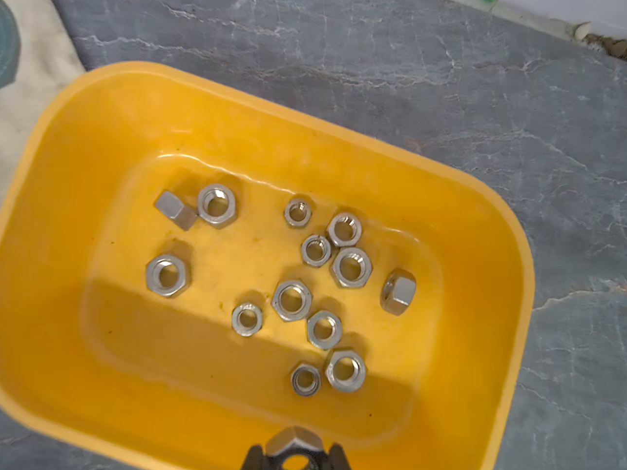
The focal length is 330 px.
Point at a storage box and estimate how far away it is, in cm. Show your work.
Pixel: (63, 117)
Edge pixels: (0, 213), (513, 393)
Apparent size = √((513 − 0)² + (393 − 213)²) = 544 px
True size ≈ 24.8 cm
Depth = focal length × true size ÷ apparent size = 330 × 24.8 ÷ 544 = 15.0 cm
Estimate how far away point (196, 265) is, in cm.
21.0
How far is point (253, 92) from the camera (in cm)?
22.3
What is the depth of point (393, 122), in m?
0.227
